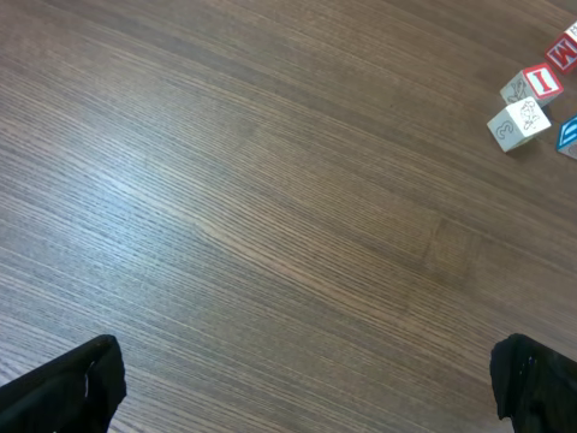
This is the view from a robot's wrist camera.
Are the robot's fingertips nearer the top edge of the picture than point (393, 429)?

Yes.

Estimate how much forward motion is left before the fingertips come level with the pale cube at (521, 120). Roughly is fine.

Along where the gripper points, the separation between its tips and the pale cube at (521, 120) is 25cm.

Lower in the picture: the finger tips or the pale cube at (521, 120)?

In the picture, the finger tips appear lower than the pale cube at (521, 120).

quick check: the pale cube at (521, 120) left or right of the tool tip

The pale cube at (521, 120) is positioned to the gripper's right.

